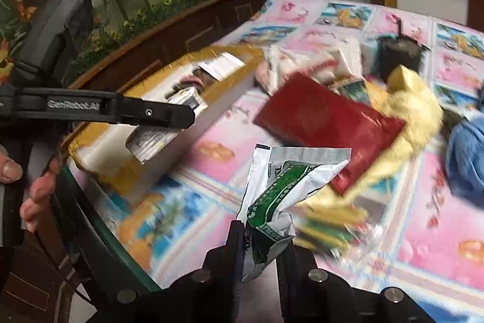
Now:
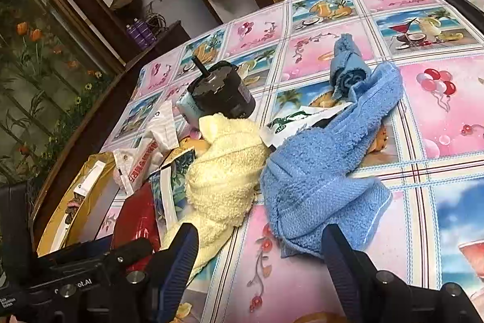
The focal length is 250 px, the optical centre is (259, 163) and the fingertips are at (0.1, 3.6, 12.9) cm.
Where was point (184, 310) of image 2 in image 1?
[358, 215]
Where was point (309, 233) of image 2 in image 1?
out of view
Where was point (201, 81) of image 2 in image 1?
[389, 40]
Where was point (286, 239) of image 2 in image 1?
[478, 175]
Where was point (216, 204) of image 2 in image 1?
[418, 126]
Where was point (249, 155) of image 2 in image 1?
[437, 112]
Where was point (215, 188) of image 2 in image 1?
[421, 116]
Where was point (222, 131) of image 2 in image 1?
[422, 85]
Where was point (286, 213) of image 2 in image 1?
out of view
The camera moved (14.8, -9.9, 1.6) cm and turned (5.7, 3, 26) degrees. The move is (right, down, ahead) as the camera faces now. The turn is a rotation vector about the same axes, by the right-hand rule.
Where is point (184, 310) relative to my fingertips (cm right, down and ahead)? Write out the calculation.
Same point in image 1: (358, 215)
Lens distortion: too large to triangulate
Estimated depth ≈ 17.4 cm
Right of the camera ≈ -6.2 cm
Down from the camera ≈ 12.2 cm
Offset = (right, down, depth) - fingertips = (-6.2, 12.2, 17.4) - (0.1, 3.6, 12.9) = (-6.3, 8.6, 4.5) cm
Is that point where the fingertips would close? no
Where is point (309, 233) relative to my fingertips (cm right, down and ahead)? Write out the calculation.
Same point in image 1: out of view, so can't triangulate
Estimated depth ≈ 13.3 cm
Right of the camera ≈ 2.8 cm
Down from the camera ≈ 3.9 cm
Offset = (right, down, depth) - fingertips = (2.8, 3.9, 13.3) - (0.1, 3.6, 12.9) = (2.7, 0.3, 0.4) cm
Is that point where the fingertips would close? maybe
